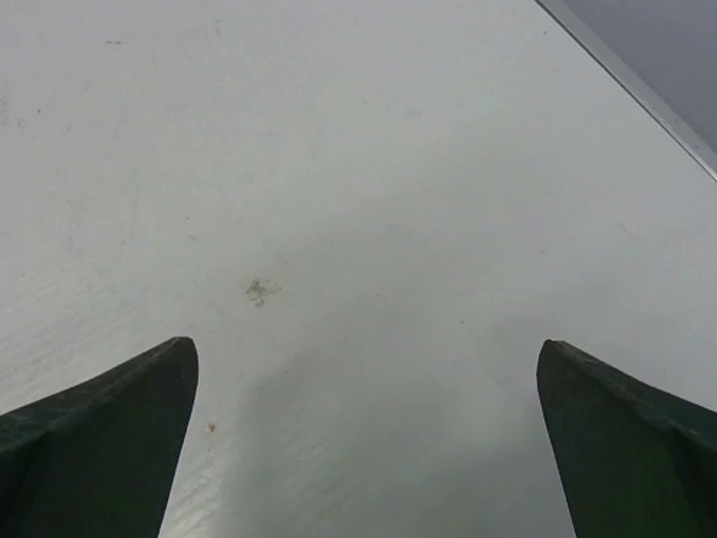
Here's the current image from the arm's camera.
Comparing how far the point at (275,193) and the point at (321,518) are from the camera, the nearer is the point at (321,518).
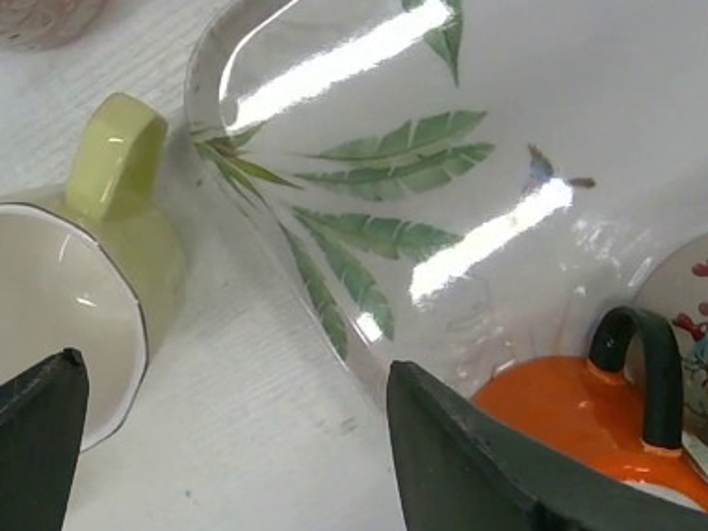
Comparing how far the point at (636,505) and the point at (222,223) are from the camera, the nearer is the point at (636,505).
